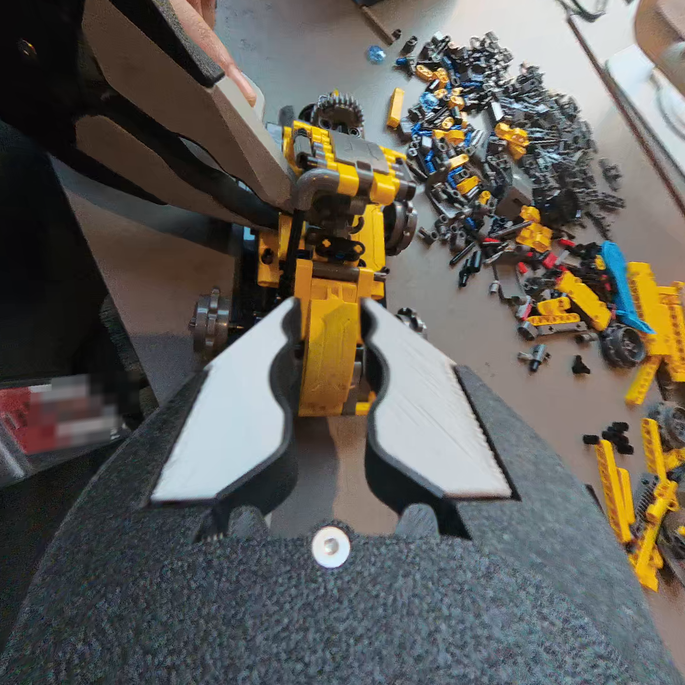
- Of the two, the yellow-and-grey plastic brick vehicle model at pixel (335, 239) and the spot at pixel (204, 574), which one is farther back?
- The yellow-and-grey plastic brick vehicle model at pixel (335, 239).
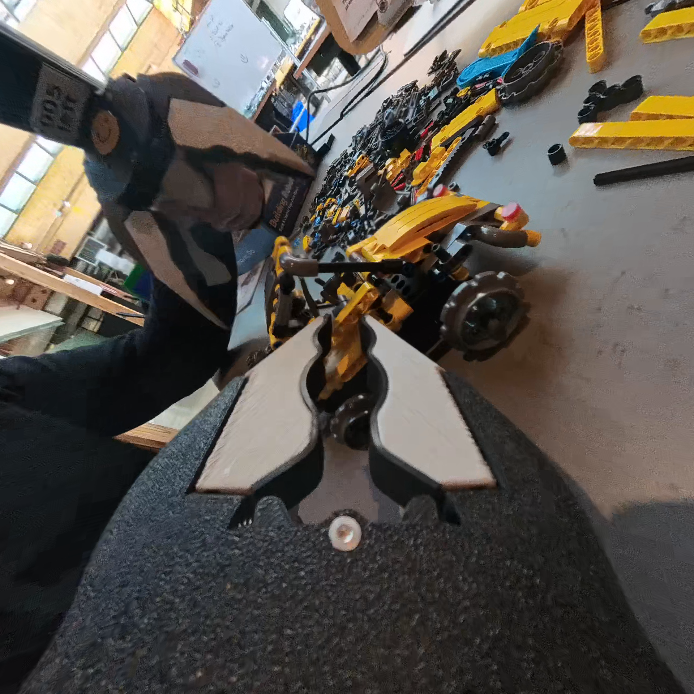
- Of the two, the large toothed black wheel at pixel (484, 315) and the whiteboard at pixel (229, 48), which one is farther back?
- The whiteboard.
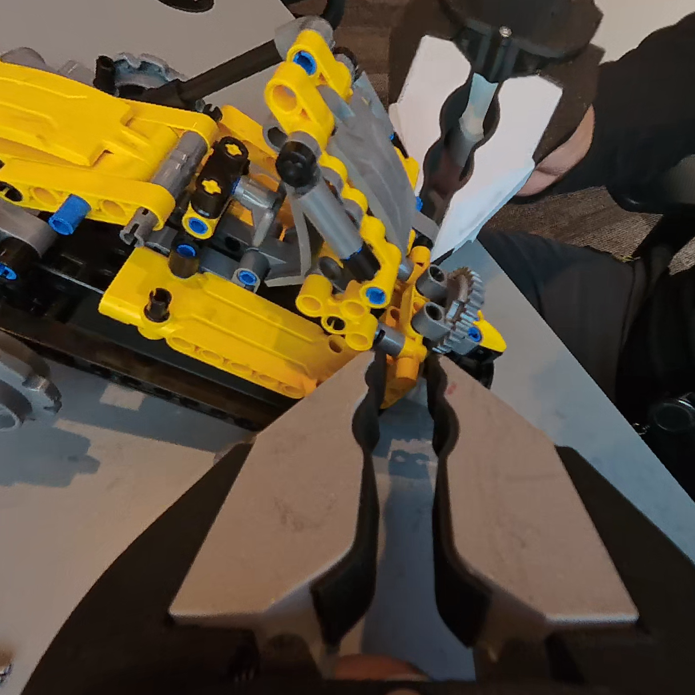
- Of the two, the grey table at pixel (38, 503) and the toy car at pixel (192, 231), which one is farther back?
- The grey table.
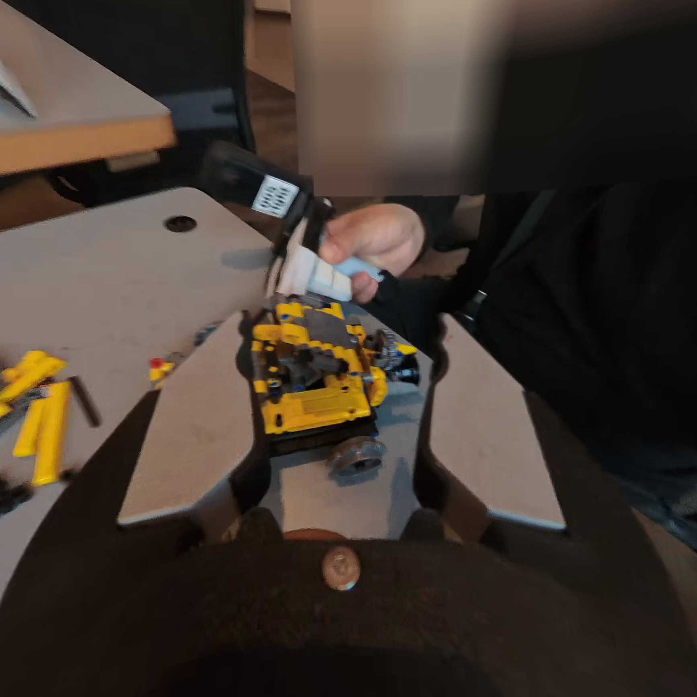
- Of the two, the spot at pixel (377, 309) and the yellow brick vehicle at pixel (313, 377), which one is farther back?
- The spot at pixel (377, 309).
